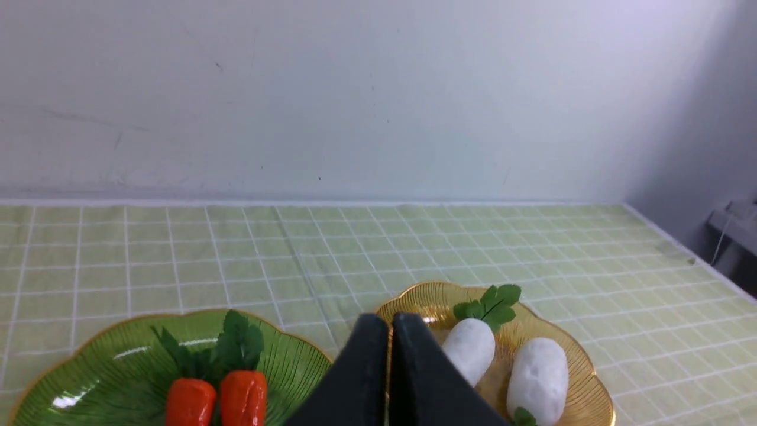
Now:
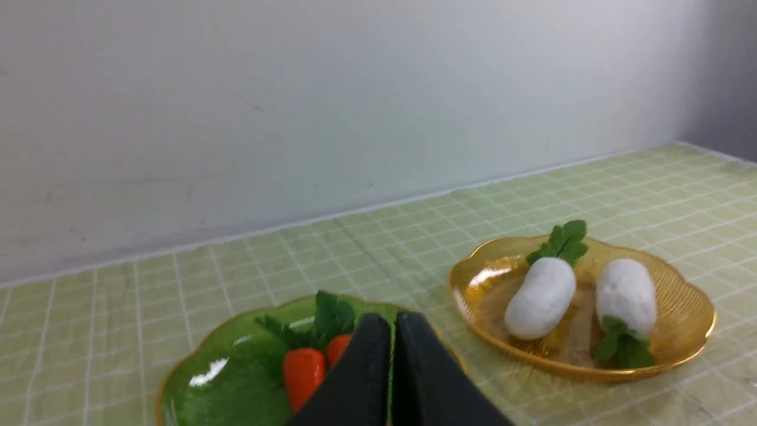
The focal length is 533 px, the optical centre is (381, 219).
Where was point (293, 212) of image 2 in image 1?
[228, 190]
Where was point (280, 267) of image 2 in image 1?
[197, 254]
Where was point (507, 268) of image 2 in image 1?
[433, 318]
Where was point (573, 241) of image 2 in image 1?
[504, 305]
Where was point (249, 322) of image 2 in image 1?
[144, 327]
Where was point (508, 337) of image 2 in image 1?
hidden
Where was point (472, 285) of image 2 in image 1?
hidden
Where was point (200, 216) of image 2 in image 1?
[121, 172]
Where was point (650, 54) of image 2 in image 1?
[624, 117]
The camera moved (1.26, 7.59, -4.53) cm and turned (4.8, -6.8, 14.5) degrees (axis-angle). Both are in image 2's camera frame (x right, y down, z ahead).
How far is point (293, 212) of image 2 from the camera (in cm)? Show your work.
In image 1: (228, 190)
Lens distortion: small
Without the rotation = (228, 190) rotated by (-4.8, 6.8, -14.5) degrees = (297, 265)
Shift in y = 265 - 212 = 53 px
Pixels from centre = 265 - 219 = 46 px
Depth = (focal length × move down - pixels from centre × move ahead) / shift = (533 × 7.59 - 46 × (-4.53)) / 53 = (4045.47 - (-208.38)) / 53 = 4253.85 / 53 = 80.3 cm
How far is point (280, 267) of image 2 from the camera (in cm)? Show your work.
In image 1: (197, 254)
Lens distortion: small
Without the rotation = (197, 254) rotated by (-4.8, 6.8, -14.5) degrees = (283, 333)
Shift in y = 333 - 267 = 66 px
Pixels from centre = 333 - 219 = 114 px
Depth = (focal length × move down - pixels from centre × move ahead) / shift = (533 × 7.59 - 114 × (-4.53)) / 66 = (4045.47 - (-516.42)) / 66 = 4561.89 / 66 = 69.1 cm
